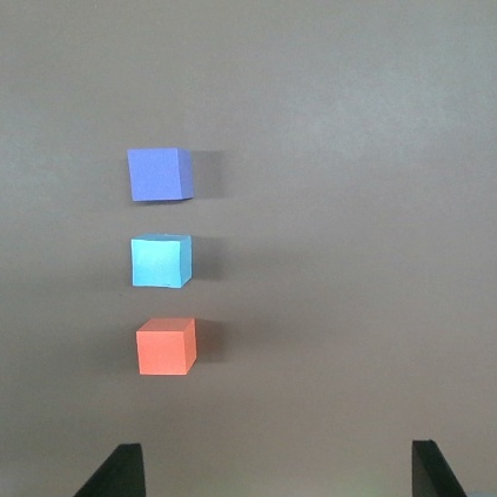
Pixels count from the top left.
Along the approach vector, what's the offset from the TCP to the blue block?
roughly 15.9 in
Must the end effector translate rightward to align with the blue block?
no
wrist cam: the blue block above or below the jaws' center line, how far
up: 1.6 in
